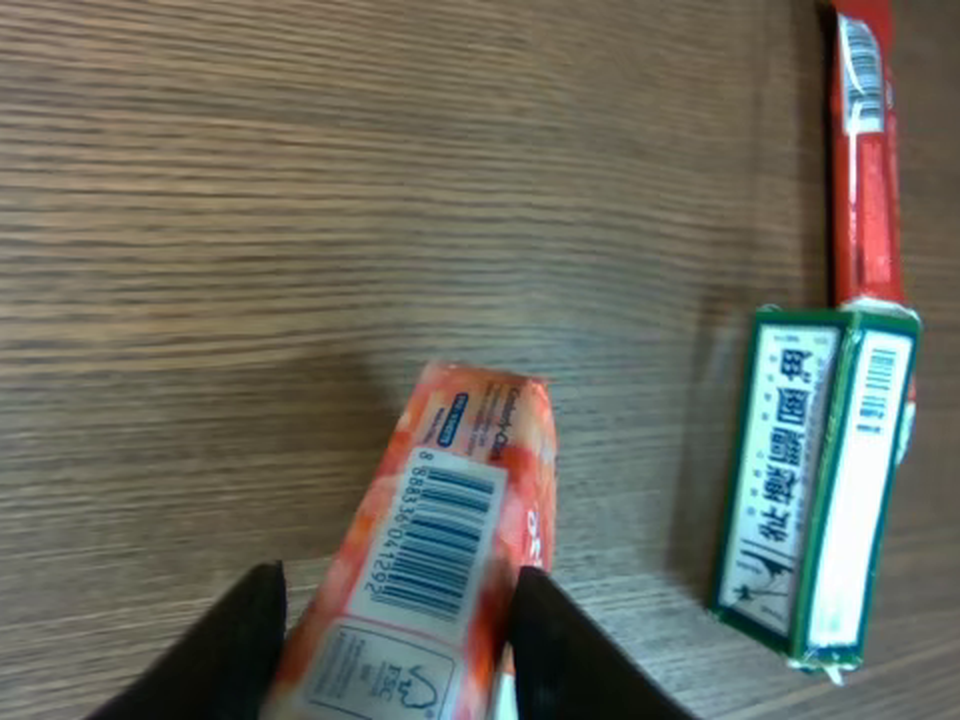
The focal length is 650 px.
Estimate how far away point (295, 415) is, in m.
0.14
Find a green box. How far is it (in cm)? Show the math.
Pixel: (825, 431)
Endpoints: (786, 657), (840, 311)
Apparent size = √((840 - 786)² + (657 - 311)²) = 350 px
Real size ≈ 9.4 cm
Depth = focal length · real size / apparent size = 650 · 9.4 / 350 = 17.5 cm
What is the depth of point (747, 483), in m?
0.19
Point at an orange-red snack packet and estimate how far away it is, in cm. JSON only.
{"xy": [393, 649], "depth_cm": 7.8}
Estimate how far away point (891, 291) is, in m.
0.19
